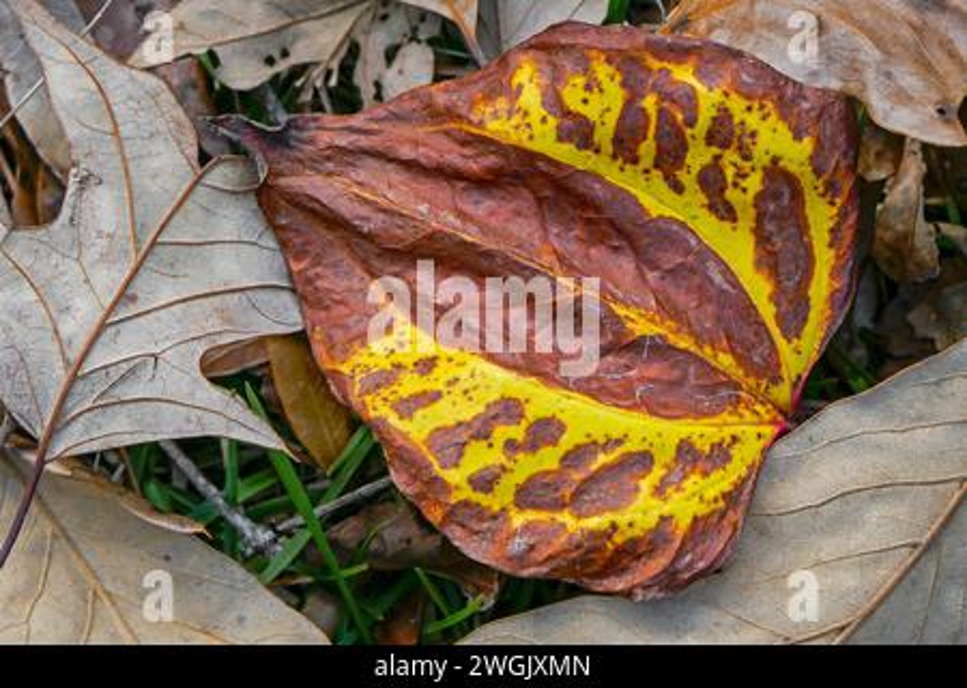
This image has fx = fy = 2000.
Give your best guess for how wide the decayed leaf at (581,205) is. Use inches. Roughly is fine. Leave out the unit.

3

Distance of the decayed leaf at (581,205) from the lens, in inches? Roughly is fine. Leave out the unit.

11

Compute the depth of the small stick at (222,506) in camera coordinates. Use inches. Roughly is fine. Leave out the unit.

12

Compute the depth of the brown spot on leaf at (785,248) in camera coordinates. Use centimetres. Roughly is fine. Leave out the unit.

27

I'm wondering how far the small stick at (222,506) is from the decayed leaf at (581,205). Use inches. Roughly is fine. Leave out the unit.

3

